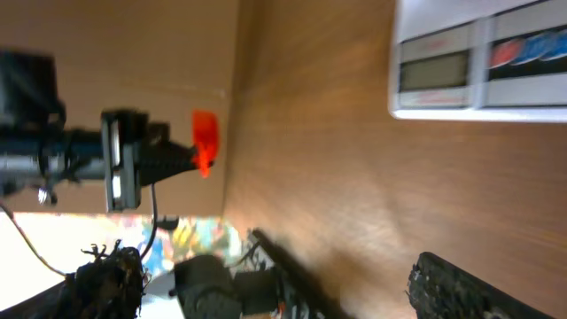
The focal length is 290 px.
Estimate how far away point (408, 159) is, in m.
0.25
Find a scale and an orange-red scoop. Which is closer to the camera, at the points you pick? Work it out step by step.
Scale: at (479, 69), depth: about 18.1 cm
Orange-red scoop: at (205, 122), depth: about 31.4 cm
Depths: 18.1 < 31.4
Closer: scale
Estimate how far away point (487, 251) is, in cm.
18.9
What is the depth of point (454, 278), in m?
0.07
